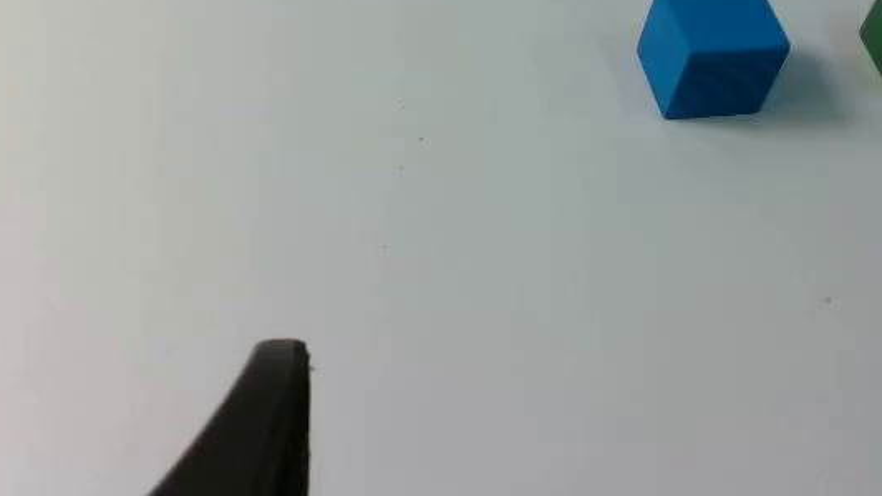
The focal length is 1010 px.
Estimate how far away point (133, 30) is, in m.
0.564
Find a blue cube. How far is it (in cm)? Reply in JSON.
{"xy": [712, 43], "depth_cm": 48.6}
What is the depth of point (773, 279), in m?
0.459
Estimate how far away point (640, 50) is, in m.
0.545
